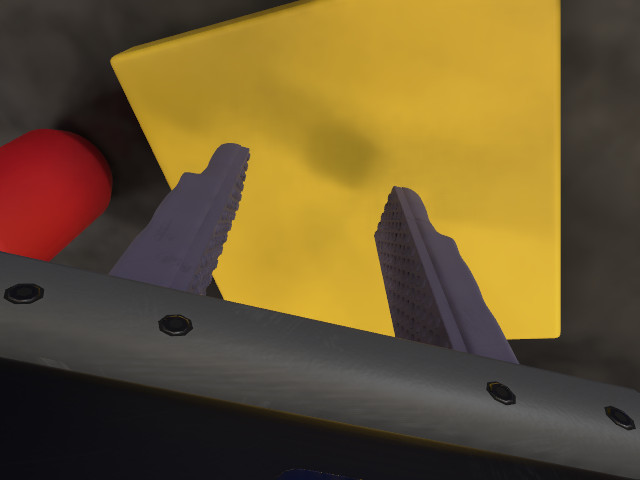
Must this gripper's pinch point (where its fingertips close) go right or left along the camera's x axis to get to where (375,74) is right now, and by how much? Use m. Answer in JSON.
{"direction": "right", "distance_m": 0.024}

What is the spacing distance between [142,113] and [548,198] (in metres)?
0.18

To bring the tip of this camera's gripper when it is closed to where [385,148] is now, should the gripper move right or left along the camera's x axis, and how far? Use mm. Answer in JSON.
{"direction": "right", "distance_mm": 30}

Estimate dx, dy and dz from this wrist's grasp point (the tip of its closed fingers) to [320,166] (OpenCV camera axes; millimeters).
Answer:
(2, -16, 29)

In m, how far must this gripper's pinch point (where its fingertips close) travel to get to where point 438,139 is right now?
0.06

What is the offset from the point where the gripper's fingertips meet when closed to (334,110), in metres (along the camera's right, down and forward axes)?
(0.008, -0.036, 0.013)

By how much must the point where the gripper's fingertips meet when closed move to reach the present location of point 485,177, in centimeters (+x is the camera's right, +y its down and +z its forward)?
(7.2, -0.9, 1.5)

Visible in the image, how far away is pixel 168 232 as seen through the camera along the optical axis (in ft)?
0.36

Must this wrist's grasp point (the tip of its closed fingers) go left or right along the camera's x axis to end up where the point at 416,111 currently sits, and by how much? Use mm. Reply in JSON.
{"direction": "right", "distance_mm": 41}

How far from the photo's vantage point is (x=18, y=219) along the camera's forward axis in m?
0.20

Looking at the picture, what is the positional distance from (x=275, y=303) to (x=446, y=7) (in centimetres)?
17.1

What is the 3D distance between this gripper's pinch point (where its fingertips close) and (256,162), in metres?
0.05

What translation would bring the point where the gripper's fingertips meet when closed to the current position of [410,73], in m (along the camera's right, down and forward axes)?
(0.037, -0.046, -0.002)

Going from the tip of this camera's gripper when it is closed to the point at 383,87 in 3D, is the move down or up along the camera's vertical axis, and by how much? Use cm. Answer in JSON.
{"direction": "up", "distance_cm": 4.3}

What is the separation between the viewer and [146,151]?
256 millimetres

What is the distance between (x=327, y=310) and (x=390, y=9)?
0.15m

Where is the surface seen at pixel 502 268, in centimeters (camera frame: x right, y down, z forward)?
(8.6, 1.3, 22.4)

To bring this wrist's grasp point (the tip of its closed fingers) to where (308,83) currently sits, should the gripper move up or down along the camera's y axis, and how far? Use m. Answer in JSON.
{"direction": "up", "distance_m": 0.046}

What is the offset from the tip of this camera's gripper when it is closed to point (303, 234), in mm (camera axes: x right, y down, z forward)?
(-6, 15, 53)

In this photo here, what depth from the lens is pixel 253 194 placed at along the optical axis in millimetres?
230
